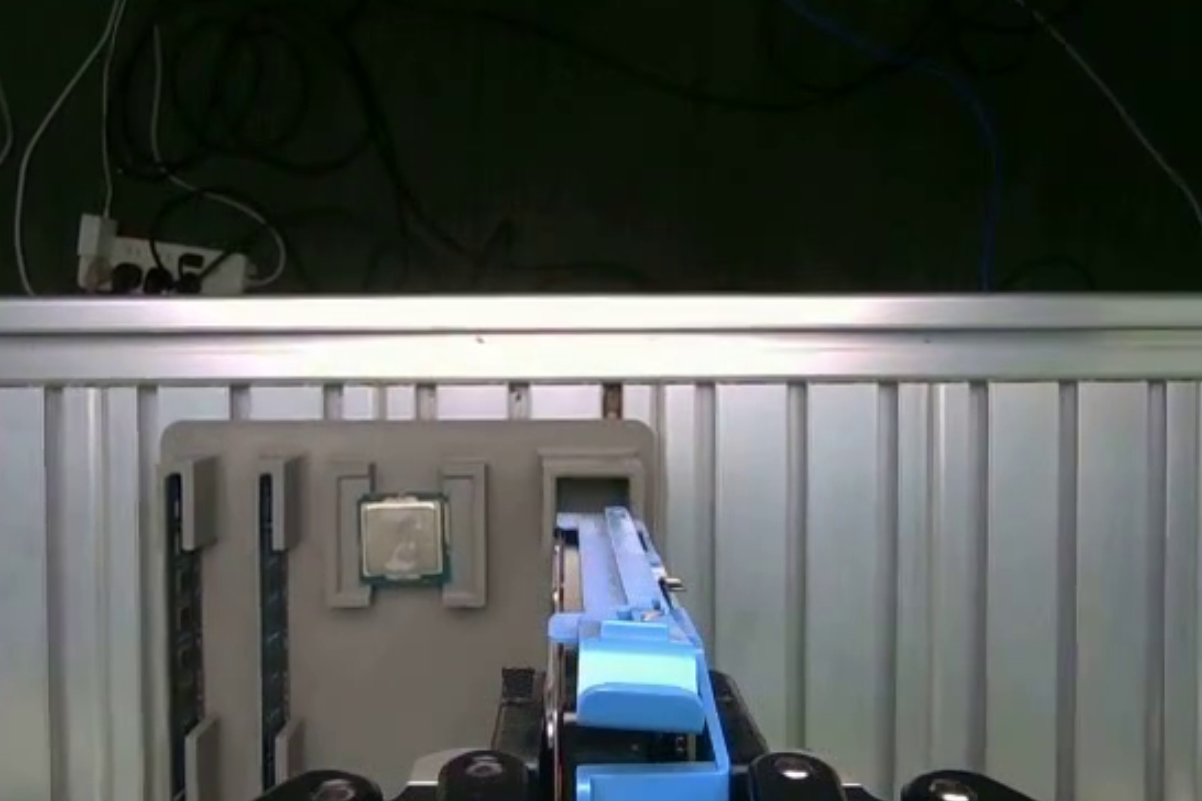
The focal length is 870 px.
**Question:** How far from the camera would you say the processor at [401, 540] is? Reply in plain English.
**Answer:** 35.4cm, roughly.

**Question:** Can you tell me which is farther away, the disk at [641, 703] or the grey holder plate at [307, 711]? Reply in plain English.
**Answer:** The grey holder plate, I'd say.

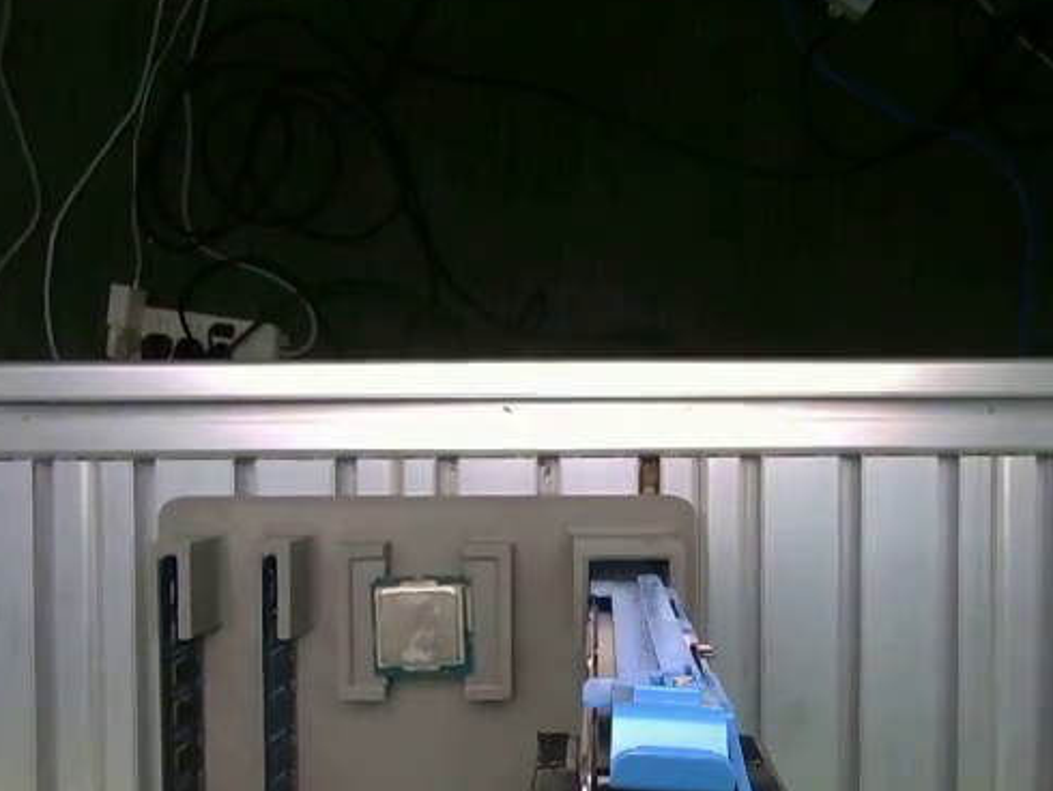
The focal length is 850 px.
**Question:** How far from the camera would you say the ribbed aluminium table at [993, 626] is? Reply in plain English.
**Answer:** 34.1cm, roughly.

